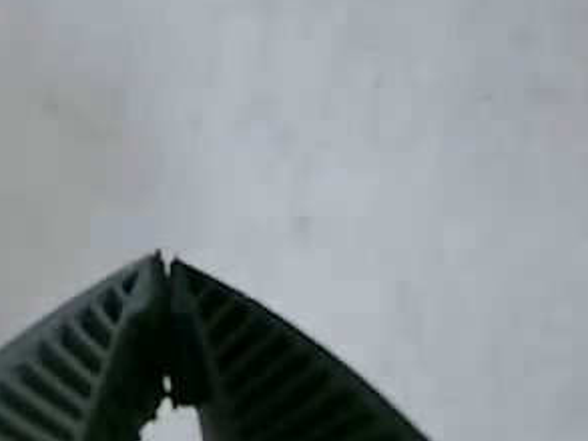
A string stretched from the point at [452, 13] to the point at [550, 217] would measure 3.9 centimetres.
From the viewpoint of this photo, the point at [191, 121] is 16.0 centimetres away.
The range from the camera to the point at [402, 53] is 16.0 centimetres.
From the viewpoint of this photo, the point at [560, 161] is 16.2 centimetres away.
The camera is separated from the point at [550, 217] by 16.3 centimetres.
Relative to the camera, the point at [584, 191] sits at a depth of 16.2 centimetres.
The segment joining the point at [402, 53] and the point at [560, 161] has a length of 3.2 centimetres.
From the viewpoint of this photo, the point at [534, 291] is 16.3 centimetres away.
